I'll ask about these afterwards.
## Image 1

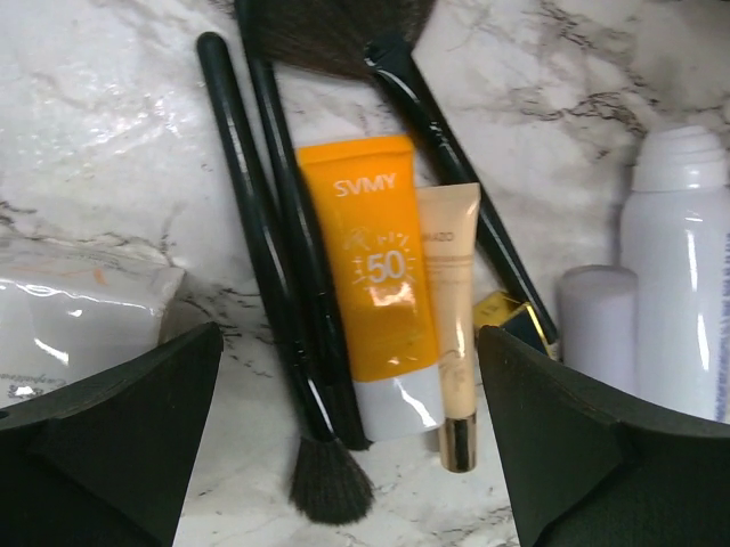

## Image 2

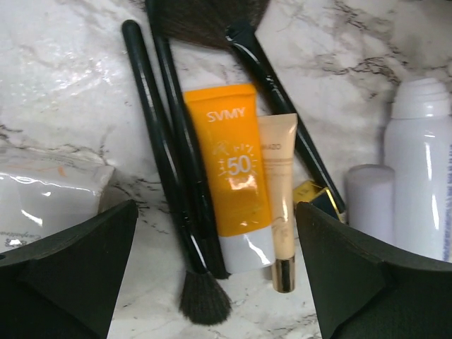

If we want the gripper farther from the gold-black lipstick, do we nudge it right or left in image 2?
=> Left.
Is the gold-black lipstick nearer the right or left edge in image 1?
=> Right.
